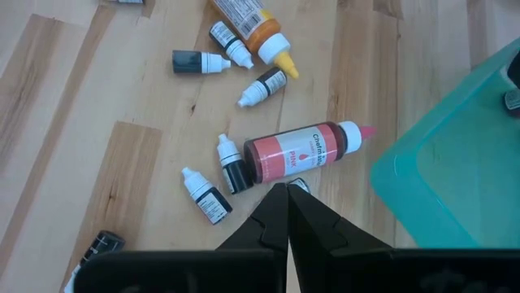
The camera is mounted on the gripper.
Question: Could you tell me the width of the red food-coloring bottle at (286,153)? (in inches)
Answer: 1.3 in.

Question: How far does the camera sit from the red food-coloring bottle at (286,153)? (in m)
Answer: 0.199 m.

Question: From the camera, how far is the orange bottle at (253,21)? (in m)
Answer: 0.223 m.

